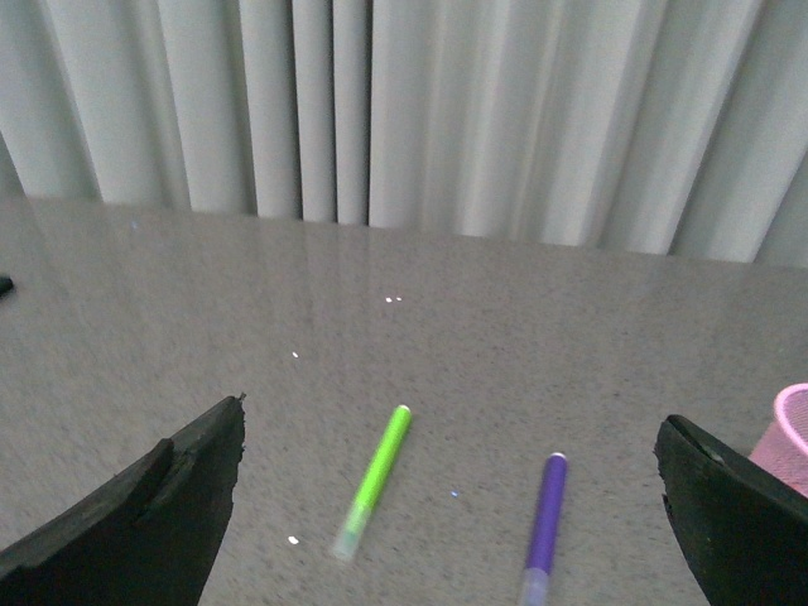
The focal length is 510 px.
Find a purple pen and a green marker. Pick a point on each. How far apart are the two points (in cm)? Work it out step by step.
Purple pen: at (551, 495), depth ≈ 32.7 cm
Green marker: at (366, 498), depth ≈ 32.1 cm
Offset in the image plane ≈ 11.9 cm
Depth offset = 32.7 - 32.1 = 0.6 cm
Total distance = sqrt(offset in the image plane^2 + depth offset^2) = sqrt(11.9^2 + 0.6^2) = 11.9 cm
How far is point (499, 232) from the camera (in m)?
0.704
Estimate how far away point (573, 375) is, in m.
0.431
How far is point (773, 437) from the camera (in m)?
0.302
